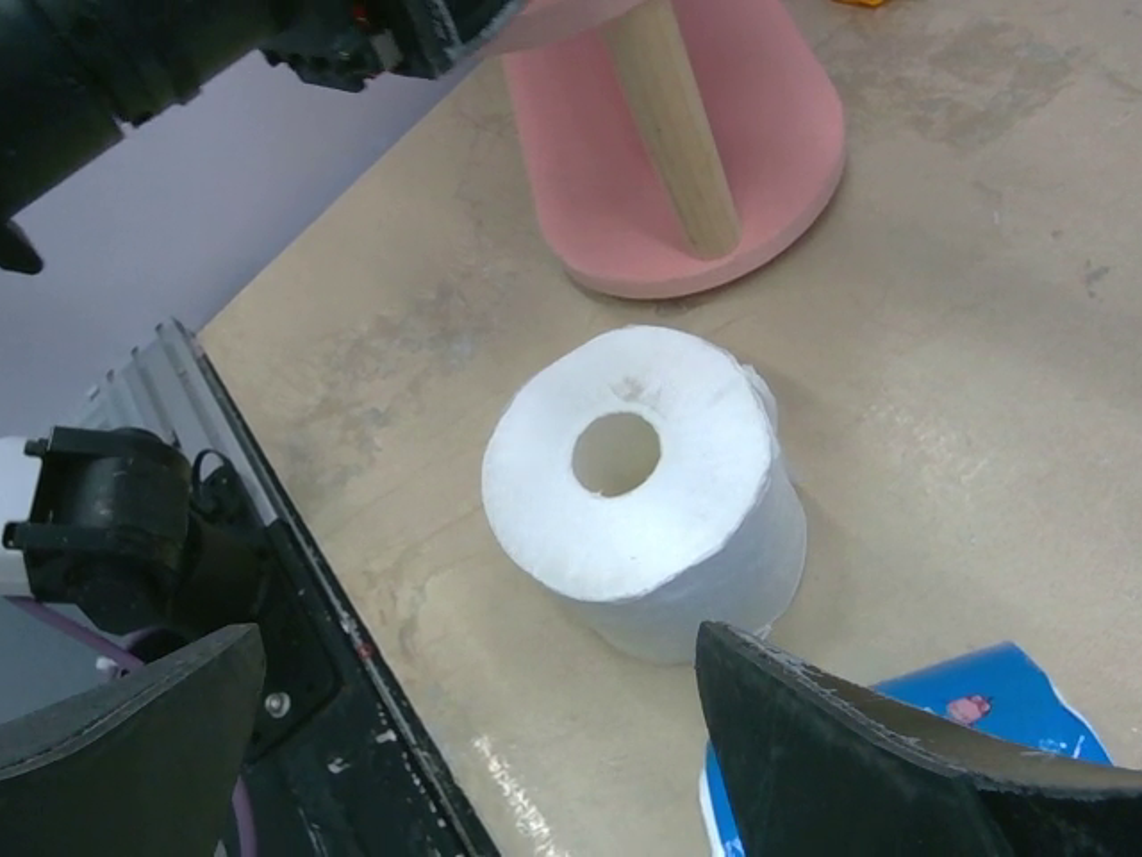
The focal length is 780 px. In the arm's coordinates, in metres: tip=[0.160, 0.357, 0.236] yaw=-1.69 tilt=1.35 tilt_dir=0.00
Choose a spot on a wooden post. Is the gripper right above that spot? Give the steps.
Wooden post: at (646, 49)
Spot straight below the gripper: (729, 794)
Offset right in the picture: about 0.047 m (measured in the arm's xy plane; from this camera angle, the point appears left of the landing spot)
Offset up in the picture: about 0.263 m
Picture right, in the arm's axes = (cos(yaw), sin(yaw)) = (cos(-1.69), sin(-1.69)) = (-0.119, -0.993)
Picture up, in the arm's axes = (-sin(yaw), cos(yaw)) = (0.993, -0.119)
Move = offset right * picture right + offset up * picture up = 0.047 * (-0.119, -0.993) + 0.263 * (0.993, -0.119) = (0.256, -0.078) m
Goal = tip + move = (0.160, 0.357) + (0.256, -0.078) = (0.416, 0.279) m
Length of the move = sqrt(0.256^2 + (-0.078)^2) = 0.268 m
Lined up (within 0.02 m)? 0.268 >= 0.02, so no
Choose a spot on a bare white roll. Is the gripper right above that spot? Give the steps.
Bare white roll: at (641, 504)
Spot straight below the gripper: (729, 794)
Offset right in the picture: about 0.006 m (measured in the arm's xy plane; from this camera angle, the point appears left of the landing spot)
Offset up in the picture: about 0.082 m
Picture right, in the arm's axes = (cos(yaw), sin(yaw)) = (cos(-1.69), sin(-1.69)) = (-0.119, -0.993)
Picture up, in the arm's axes = (-sin(yaw), cos(yaw)) = (0.993, -0.119)
Move = offset right * picture right + offset up * picture up = 0.006 * (-0.119, -0.993) + 0.082 * (0.993, -0.119) = (0.081, -0.016) m
Goal = tip + move = (0.160, 0.357) + (0.081, -0.016) = (0.241, 0.341) m
Length of the move = sqrt(0.081^2 + (-0.016)^2) = 0.083 m
Lined up (within 0.02 m)? 0.083 >= 0.02, so no
